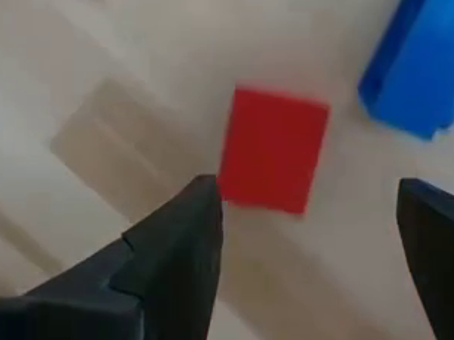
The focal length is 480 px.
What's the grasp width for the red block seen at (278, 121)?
2.9 centimeters

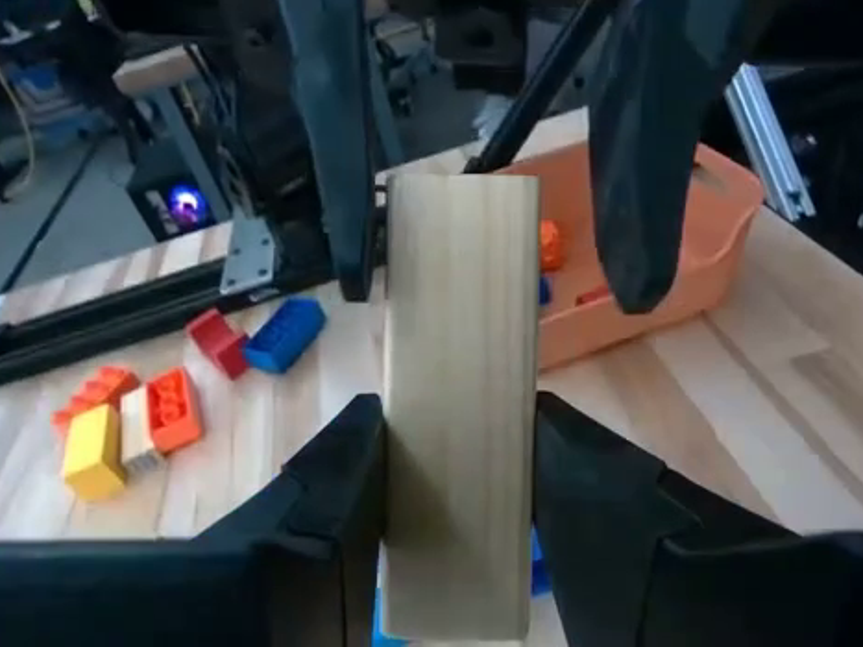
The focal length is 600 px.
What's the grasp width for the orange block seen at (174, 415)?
3.9 centimeters

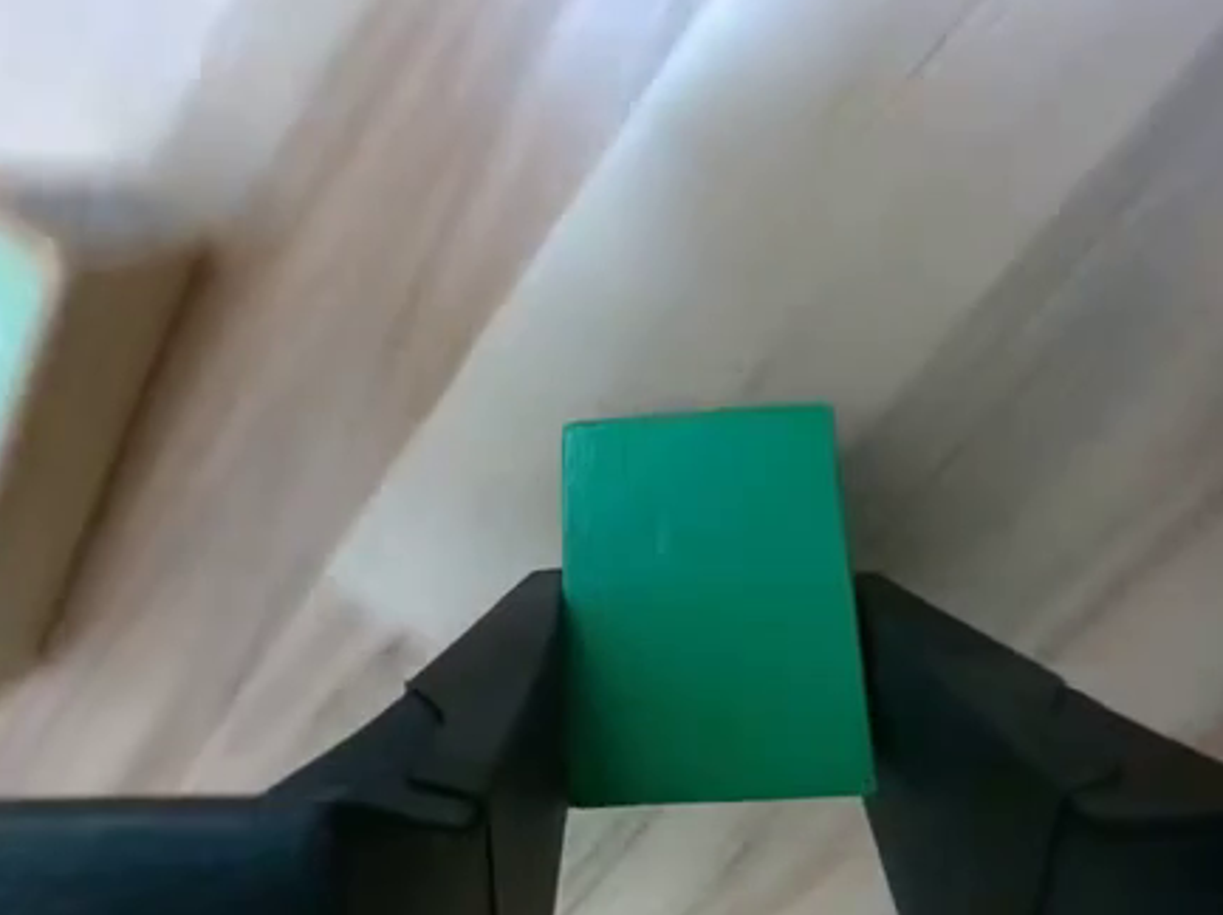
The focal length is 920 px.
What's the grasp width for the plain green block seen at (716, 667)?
2.8 centimeters

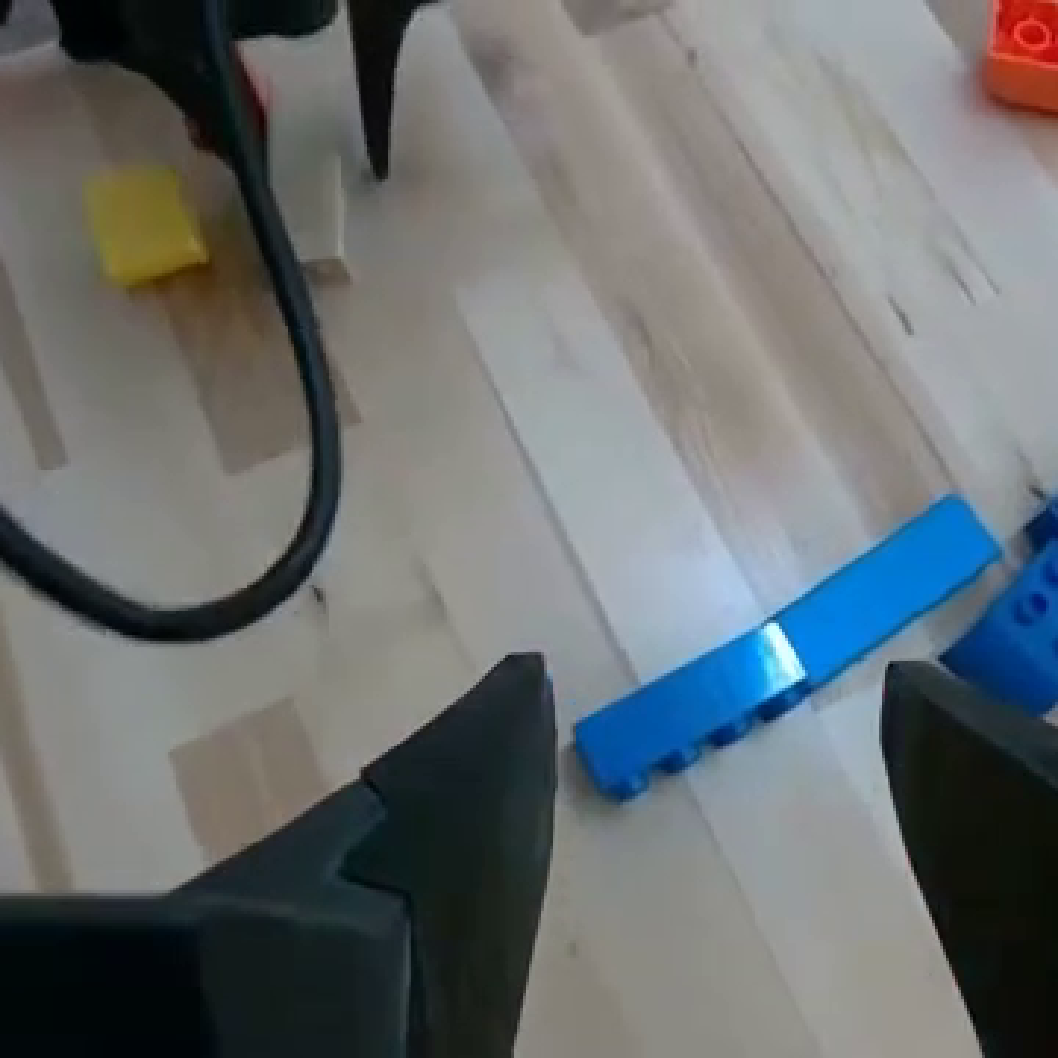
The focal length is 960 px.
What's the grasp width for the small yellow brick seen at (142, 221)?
3.0 centimeters

